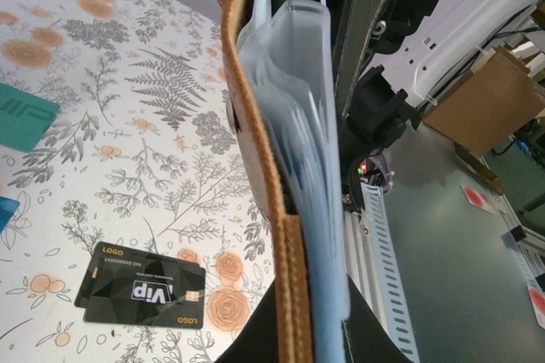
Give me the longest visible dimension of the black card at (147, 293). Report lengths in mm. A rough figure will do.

approximately 83 mm

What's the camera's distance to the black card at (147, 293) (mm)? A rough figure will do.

approximately 280 mm

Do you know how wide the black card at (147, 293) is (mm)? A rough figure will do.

approximately 56 mm

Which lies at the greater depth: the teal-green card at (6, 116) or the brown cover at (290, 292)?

the teal-green card

